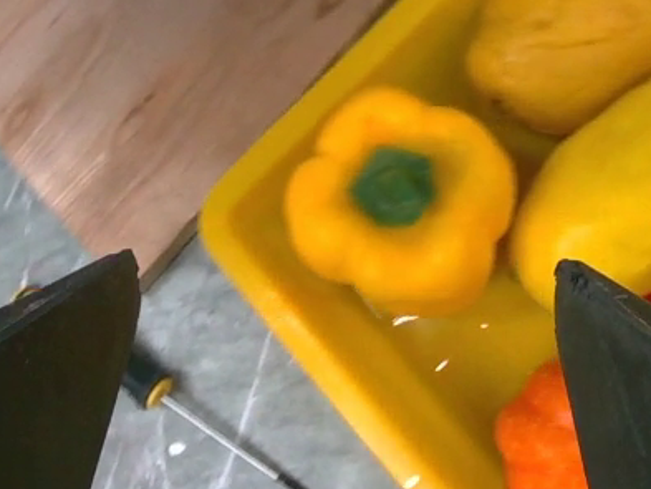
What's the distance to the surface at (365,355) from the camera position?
approximately 0.262 m

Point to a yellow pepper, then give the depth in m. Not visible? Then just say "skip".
(400,203), 0.224 m

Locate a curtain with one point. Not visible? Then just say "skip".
skip

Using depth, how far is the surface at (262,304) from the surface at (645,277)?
approximately 0.128 m

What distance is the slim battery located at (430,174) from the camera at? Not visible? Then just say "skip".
skip

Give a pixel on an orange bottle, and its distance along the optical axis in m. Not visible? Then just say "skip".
skip

